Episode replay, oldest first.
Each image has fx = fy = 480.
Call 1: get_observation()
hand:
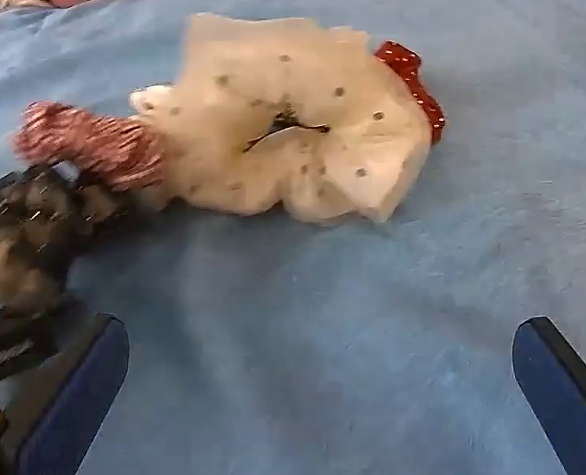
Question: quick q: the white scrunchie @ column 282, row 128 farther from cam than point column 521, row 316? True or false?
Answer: true

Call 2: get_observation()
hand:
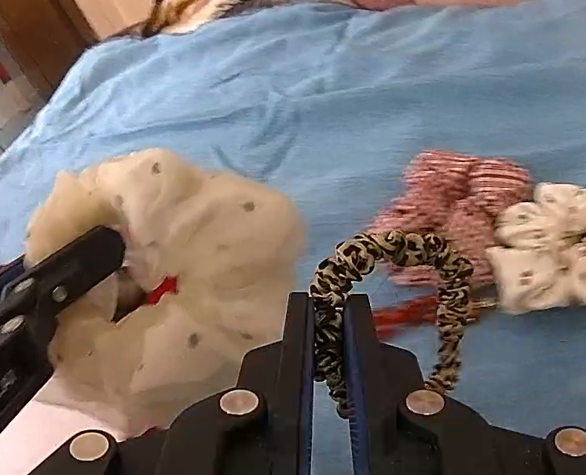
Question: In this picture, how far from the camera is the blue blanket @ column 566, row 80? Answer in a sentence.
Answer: The scene depth at the blue blanket @ column 566, row 80 is 12.2 inches.

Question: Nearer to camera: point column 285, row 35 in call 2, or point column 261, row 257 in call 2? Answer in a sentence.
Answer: Checking point column 285, row 35 in call 2 against point column 261, row 257 in call 2, the one with less depth is point column 261, row 257 in call 2.

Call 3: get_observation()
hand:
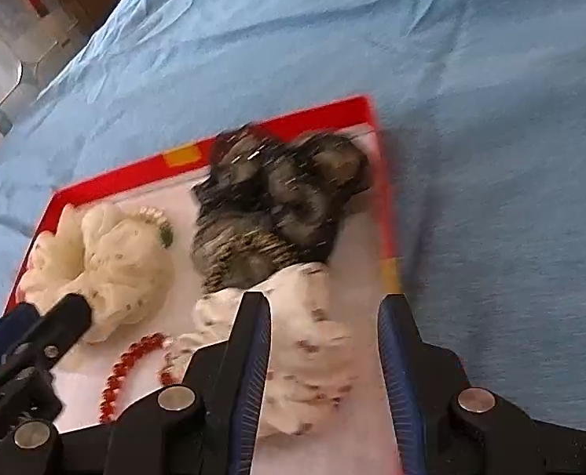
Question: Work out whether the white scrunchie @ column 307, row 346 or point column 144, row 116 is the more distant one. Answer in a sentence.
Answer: Between the white scrunchie @ column 307, row 346 and point column 144, row 116, the greater distance from the camera belongs to point column 144, row 116.

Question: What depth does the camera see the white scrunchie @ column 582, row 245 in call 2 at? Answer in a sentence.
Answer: The white scrunchie @ column 582, row 245 in call 2 sits 7.8 inches from the camera.

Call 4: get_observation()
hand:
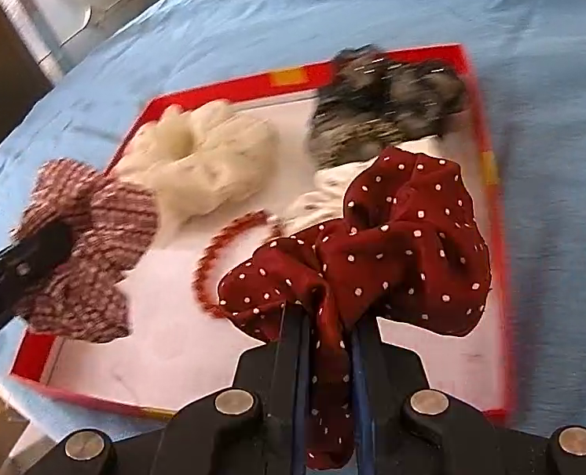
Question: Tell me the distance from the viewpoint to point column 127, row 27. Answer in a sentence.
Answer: The picture puts point column 127, row 27 at a depth of 26.4 inches.

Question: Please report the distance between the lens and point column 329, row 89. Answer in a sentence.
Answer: The camera sees point column 329, row 89 at a depth of 11.5 inches.

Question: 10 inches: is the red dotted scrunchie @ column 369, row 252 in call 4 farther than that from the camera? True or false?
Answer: false

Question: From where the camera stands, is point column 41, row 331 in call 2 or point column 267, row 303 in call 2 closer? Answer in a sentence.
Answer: Between point column 41, row 331 in call 2 and point column 267, row 303 in call 2, the lens is nearest to point column 41, row 331 in call 2.

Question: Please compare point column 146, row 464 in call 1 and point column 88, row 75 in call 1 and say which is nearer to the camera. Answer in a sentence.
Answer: The nearer to the camera, of point column 146, row 464 in call 1 and point column 88, row 75 in call 1, is point column 146, row 464 in call 1.

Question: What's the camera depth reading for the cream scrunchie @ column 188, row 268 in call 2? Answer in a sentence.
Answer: Relative to the camera, the cream scrunchie @ column 188, row 268 in call 2 sits at a depth of 6.6 inches.

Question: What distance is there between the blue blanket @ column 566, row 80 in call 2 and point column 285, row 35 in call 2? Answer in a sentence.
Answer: The blue blanket @ column 566, row 80 in call 2 and point column 285, row 35 in call 2 sit about 14.3 inches from each other.

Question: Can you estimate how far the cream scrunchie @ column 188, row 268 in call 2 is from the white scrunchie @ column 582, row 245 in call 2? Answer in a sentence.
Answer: The distance of the white scrunchie @ column 582, row 245 in call 2 from the cream scrunchie @ column 188, row 268 in call 2 is about 6.9 inches.

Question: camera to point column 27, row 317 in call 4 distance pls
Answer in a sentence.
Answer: By my estimate, point column 27, row 317 in call 4 is 8.2 inches from the camera.

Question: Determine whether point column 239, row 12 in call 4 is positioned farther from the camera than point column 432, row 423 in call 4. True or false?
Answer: true

